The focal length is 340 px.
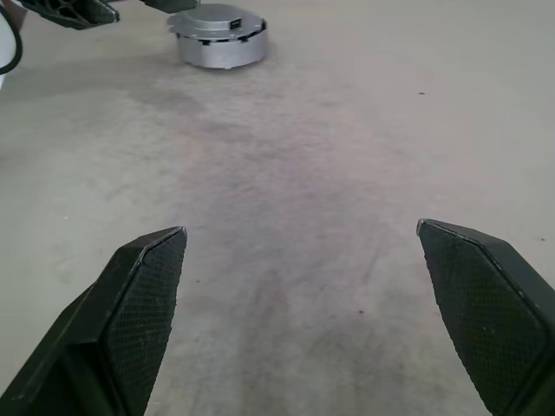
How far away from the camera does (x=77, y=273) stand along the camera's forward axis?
18.7 cm

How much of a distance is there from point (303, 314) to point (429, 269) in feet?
0.279

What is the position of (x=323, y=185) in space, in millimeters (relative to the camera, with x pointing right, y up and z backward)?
(36, 15, -234)

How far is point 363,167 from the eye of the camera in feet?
0.808

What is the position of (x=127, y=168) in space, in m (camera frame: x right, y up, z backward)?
(-0.108, 0.029, -0.251)

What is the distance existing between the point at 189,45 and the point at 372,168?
8.83 inches

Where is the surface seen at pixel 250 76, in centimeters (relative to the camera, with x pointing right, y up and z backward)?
(-2.3, 13.5, -35.2)

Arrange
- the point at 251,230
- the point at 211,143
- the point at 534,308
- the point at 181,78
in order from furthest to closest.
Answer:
the point at 181,78 > the point at 211,143 > the point at 251,230 > the point at 534,308

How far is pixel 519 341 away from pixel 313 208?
16.1 cm

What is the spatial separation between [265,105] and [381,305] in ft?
0.684

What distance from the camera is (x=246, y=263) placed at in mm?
189

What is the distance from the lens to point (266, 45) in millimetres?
365

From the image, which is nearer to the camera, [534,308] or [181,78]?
[534,308]

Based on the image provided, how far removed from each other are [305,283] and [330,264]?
0.019 m

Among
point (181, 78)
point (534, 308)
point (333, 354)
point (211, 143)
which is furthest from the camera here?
point (181, 78)

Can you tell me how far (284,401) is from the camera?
140 millimetres

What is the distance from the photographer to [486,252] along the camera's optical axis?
0.072 m

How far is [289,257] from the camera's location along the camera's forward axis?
0.192m

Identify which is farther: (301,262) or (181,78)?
(181,78)

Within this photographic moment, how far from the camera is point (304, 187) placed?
23.3 cm

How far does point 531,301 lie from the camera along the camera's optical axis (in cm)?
6.0

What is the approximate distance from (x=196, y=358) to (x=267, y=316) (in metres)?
0.038
